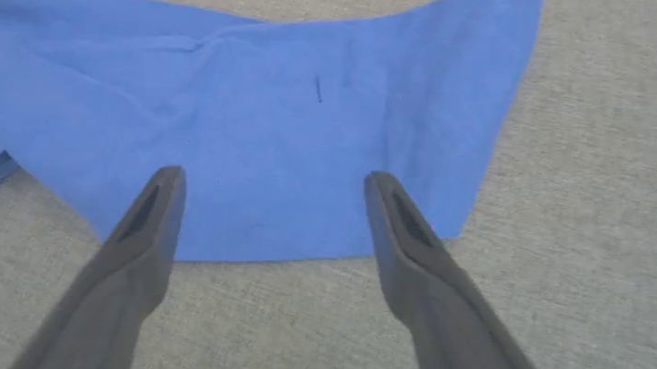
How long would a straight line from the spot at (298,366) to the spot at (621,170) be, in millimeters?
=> 147 mm
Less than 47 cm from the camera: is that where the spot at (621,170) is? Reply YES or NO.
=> YES
